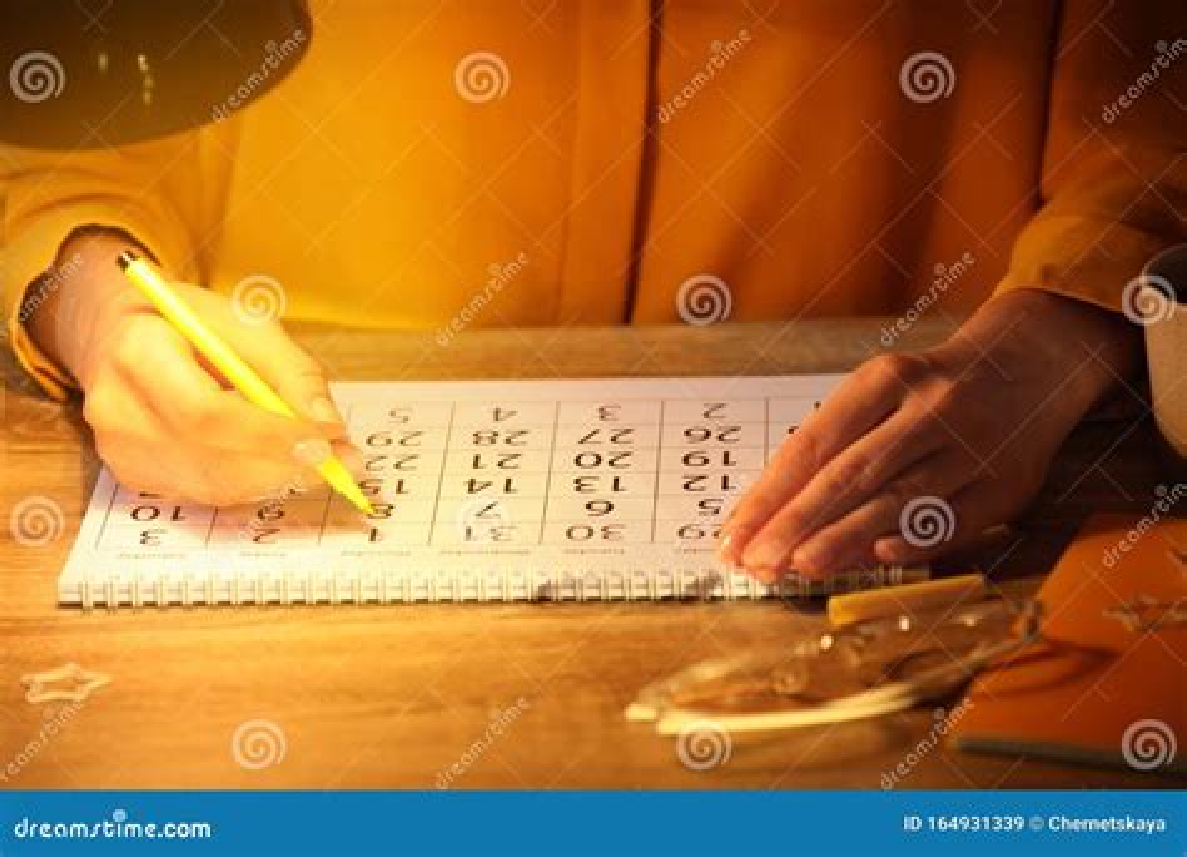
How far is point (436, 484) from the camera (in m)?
1.238
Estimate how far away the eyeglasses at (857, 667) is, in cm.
114.9
